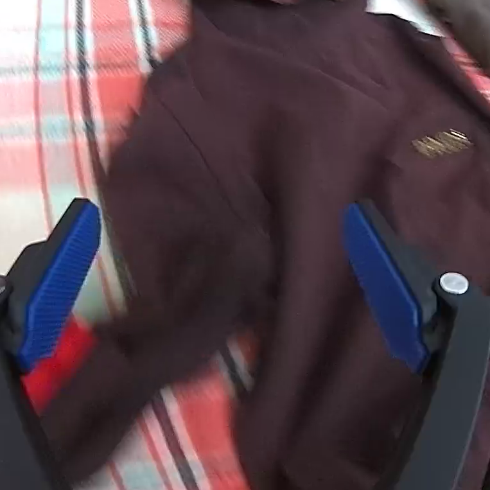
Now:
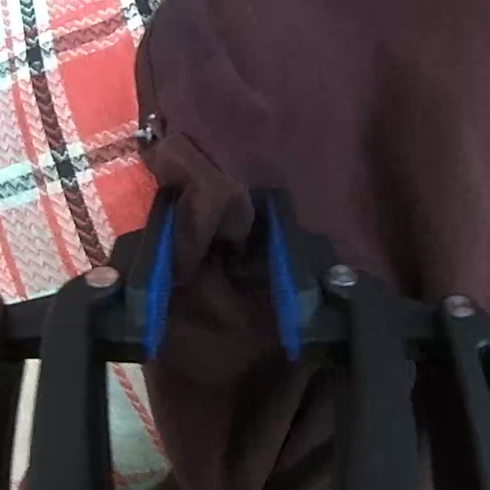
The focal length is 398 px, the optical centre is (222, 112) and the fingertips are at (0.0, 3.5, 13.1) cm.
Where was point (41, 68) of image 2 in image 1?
[85, 75]
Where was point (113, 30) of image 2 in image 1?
[132, 69]
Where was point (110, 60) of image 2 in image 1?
[128, 85]
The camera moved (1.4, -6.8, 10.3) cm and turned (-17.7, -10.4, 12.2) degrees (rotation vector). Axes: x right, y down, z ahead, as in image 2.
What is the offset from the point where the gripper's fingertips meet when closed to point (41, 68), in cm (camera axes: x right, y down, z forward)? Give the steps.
Match in image 1: (85, 75)
Lens distortion: noticeable, but triangulation still works here
Without the rotation = (85, 75) rotated by (17.7, 10.4, -12.2) degrees = (137, -27)
Parallax in x = 137 - 41 = 96 px
Pixels from centre = 137 - 222 = -85 px
Depth = (focal length × move right - pixels from centre × move ahead) / parallax = (398 × 1.4 - (-85) × 10.3) / 96 = (557.2 - (-875.5)) / 96 = 1432.7 / 96 = 14.9 cm
Right of the camera ≈ -7.4 cm
Down from the camera ≈ -1.8 cm
Offset = (right, down, depth) - fingertips = (-7.4, -1.8, 14.9) - (0.0, 3.5, 13.1) = (-7.4, -5.3, 1.8) cm
Between the fingers? no
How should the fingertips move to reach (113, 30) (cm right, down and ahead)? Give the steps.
Match in image 1: (132, 69)
Lens distortion: small
Without the rotation = (132, 69) rotated by (17.7, 10.4, -12.2) degrees = (181, -46)
Parallax in y = -46 - 30 = -76 px
Pixels from centre = -46 - 112 = -158 px
Depth = (focal length × move down - pixels from centre × move ahead) / parallax = (398 × (-6.8) - (-158) × 10.3) / (-76) = (-2706.4 - (-1627.4)) / (-76) = -1079 / (-76) = 14.2 cm
Right of the camera ≈ -4.1 cm
Down from the camera ≈ -3.1 cm
Offset = (right, down, depth) - fingertips = (-4.1, -3.1, 14.2) - (0.0, 3.5, 13.1) = (-4.1, -6.6, 1.1) cm
Between the fingers? no
